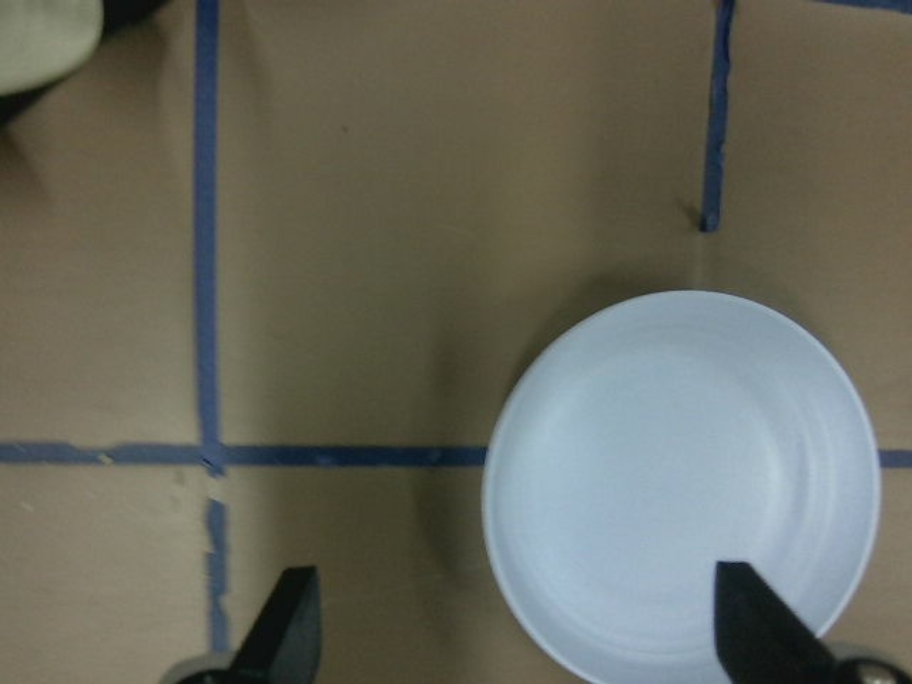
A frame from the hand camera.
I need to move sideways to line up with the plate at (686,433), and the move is 0.103 meters right.
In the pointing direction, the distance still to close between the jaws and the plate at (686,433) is 0.182 meters.
